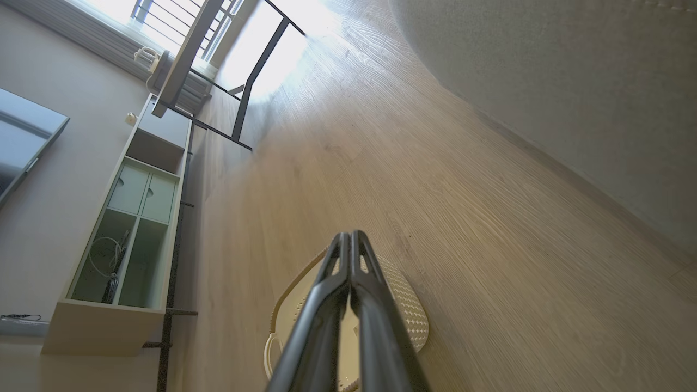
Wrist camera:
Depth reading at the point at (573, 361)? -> 33.2 cm
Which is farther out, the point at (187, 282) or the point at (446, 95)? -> The point at (187, 282)
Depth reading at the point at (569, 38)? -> 15.8 cm
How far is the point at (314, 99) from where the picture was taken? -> 113.7 cm
